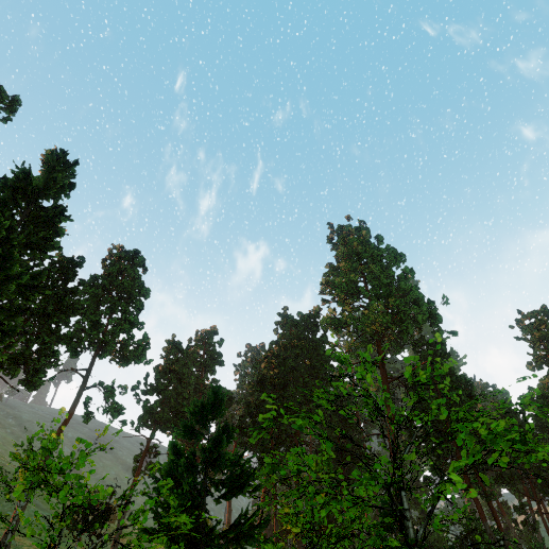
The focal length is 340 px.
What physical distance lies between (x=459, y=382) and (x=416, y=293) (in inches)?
528

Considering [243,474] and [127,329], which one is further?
[127,329]

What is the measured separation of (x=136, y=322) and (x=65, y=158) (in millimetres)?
18603

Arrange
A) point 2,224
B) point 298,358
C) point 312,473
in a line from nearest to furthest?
point 312,473, point 2,224, point 298,358

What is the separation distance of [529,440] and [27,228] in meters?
37.4

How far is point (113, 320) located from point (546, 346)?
208 feet

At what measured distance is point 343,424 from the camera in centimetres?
5239

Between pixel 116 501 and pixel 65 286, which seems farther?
pixel 65 286

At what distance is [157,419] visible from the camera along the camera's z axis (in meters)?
39.5

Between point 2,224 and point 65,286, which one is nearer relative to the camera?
point 2,224

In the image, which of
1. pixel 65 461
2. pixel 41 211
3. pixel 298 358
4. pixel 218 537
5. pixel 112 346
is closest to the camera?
pixel 65 461

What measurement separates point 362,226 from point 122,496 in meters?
61.4

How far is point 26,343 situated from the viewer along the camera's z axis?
30542mm

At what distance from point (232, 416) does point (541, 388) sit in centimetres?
5178

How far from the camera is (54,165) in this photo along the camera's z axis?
110 feet

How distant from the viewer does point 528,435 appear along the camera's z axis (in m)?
11.2

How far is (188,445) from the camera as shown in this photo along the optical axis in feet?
163

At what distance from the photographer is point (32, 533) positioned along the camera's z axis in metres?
6.63

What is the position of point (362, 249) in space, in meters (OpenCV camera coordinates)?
(15.21, -4.38, 58.23)

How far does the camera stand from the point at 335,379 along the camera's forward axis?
53.4 metres

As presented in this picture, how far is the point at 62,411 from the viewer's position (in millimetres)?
9251

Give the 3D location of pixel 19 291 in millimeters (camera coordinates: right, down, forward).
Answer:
(-20390, 1358, 27430)

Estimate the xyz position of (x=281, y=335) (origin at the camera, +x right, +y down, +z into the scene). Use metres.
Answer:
(1.35, 10.57, 59.59)
